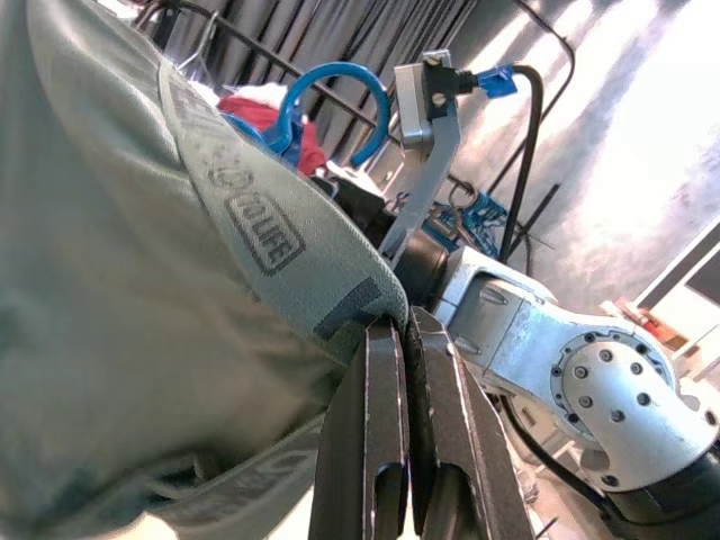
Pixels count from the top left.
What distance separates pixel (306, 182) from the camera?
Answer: ~4.3 in.
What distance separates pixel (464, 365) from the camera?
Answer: ~3.2 in.
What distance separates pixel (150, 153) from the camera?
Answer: ~4.6 in.
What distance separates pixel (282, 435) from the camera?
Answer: ~4.5 in.
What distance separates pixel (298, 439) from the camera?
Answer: ~4.4 in.
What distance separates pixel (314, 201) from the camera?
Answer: ~4.2 in.
